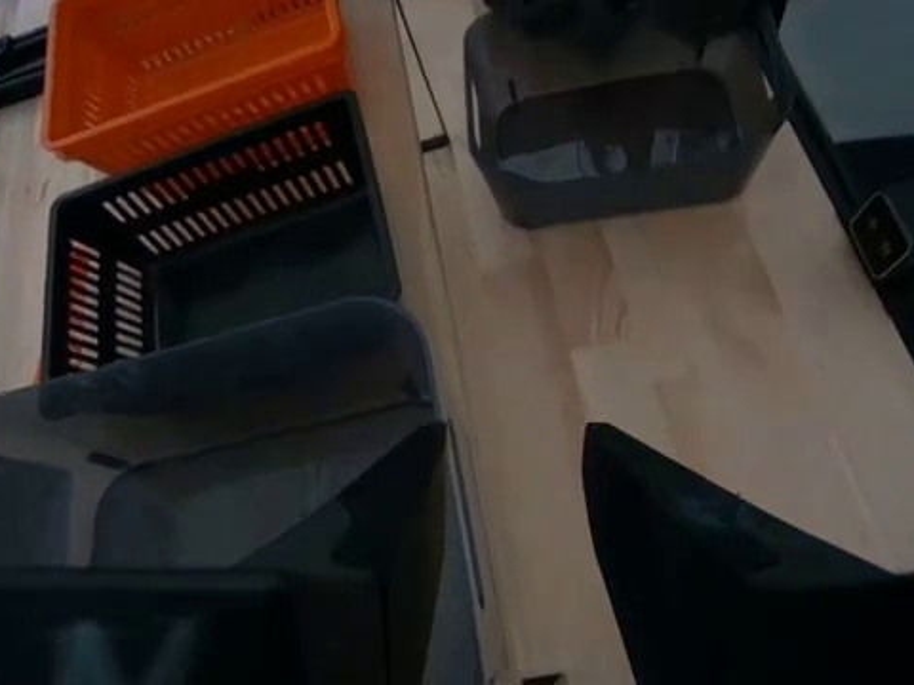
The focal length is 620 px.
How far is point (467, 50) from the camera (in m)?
0.463
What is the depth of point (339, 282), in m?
0.309
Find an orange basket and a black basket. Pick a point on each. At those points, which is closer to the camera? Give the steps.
Orange basket: at (172, 69), depth ~ 37.2 cm
Black basket: at (231, 236), depth ~ 32.7 cm
Compare the depths: 32.7 < 37.2
Closer to the camera: black basket
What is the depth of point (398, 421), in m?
0.276
